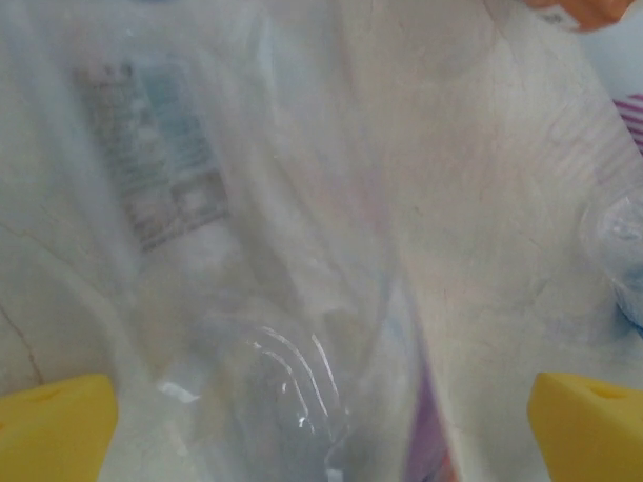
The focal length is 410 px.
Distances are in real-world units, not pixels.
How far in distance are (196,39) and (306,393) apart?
105 mm

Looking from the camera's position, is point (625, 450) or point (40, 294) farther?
point (40, 294)

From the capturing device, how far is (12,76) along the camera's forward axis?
3.30 inches

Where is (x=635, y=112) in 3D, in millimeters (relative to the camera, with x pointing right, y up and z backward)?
(182, 75, -239)

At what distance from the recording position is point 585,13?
144mm

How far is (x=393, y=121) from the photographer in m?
0.141

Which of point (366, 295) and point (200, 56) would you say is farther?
point (366, 295)

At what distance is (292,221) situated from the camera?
122mm

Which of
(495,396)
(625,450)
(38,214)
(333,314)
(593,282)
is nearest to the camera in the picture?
(625,450)

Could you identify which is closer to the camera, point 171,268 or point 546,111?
point 171,268

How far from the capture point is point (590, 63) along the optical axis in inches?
8.45

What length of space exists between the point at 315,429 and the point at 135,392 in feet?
0.190

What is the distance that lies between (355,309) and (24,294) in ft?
0.296

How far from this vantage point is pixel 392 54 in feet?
0.458

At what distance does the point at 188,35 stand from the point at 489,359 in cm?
16.7

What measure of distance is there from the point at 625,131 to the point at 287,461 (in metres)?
0.257

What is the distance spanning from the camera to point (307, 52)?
121mm

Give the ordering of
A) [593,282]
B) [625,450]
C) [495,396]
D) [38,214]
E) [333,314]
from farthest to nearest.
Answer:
[593,282] > [495,396] > [333,314] > [38,214] > [625,450]

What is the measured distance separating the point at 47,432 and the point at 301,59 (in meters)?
0.108

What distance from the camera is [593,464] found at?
0.074 meters

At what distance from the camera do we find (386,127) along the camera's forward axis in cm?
14.0

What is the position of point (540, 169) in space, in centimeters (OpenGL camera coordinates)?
(10.3, 3.3, -19.3)

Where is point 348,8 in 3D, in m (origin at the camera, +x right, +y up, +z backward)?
(0.009, 0.073, -0.129)
